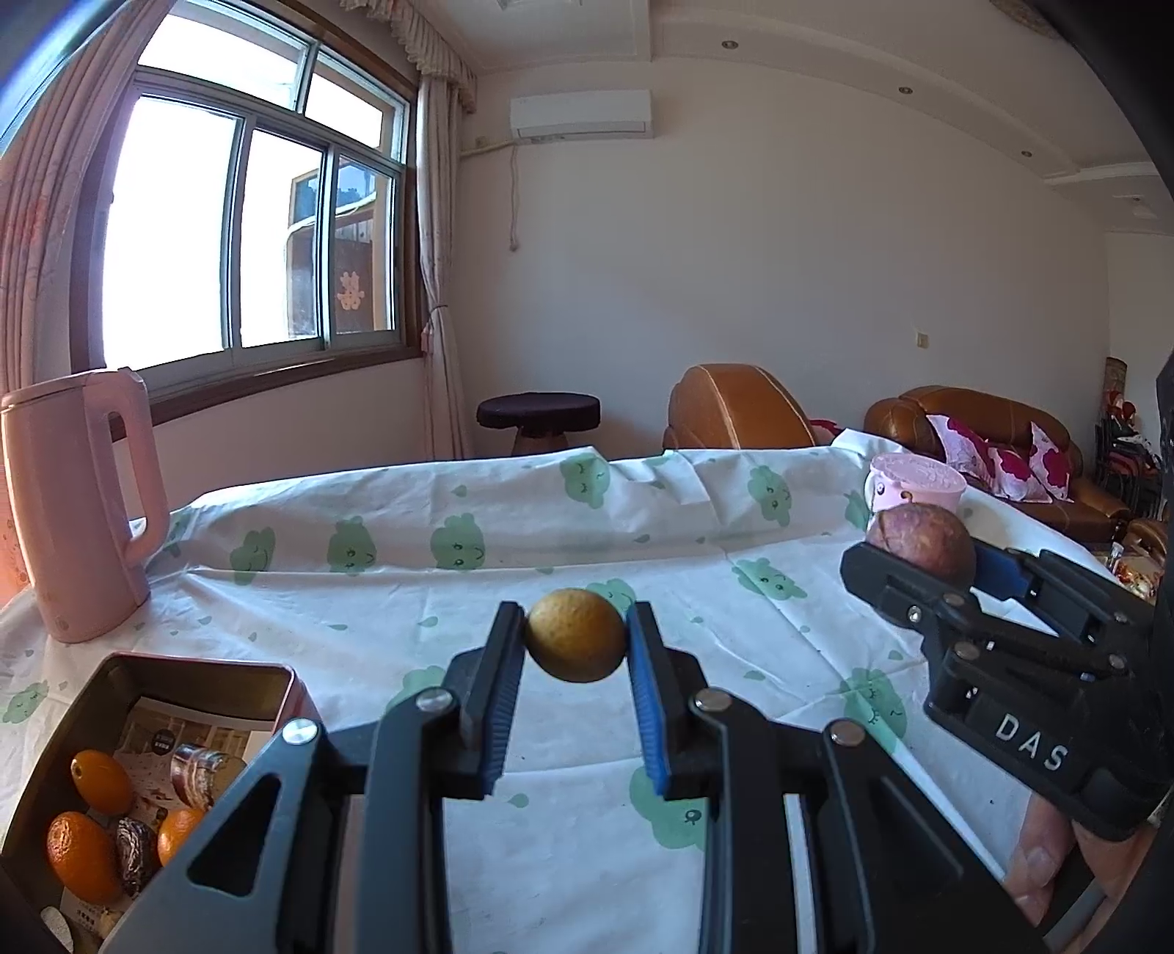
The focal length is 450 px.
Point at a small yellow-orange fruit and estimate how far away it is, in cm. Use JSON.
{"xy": [577, 635], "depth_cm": 10.8}
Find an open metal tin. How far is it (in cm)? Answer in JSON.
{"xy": [213, 672], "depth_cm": 16.1}
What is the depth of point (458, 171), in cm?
205.6
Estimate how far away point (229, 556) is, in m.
0.307
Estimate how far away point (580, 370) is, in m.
2.429
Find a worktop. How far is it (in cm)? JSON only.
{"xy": [829, 654], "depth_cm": 23.4}
